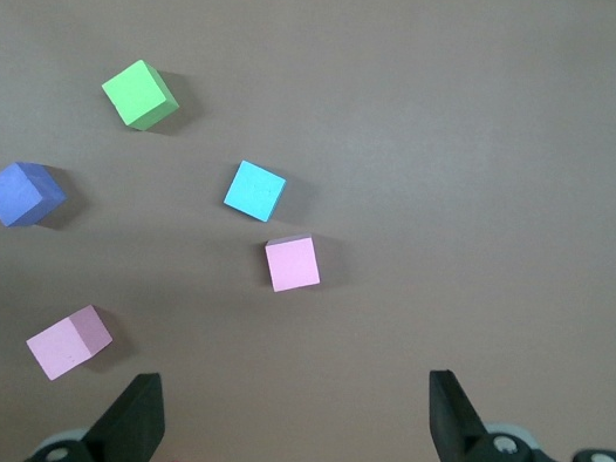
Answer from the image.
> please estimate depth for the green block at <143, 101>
roughly 55.7 cm
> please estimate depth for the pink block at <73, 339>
roughly 56.9 cm
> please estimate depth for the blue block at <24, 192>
roughly 56.2 cm
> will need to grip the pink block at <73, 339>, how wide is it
roughly 5.6 cm
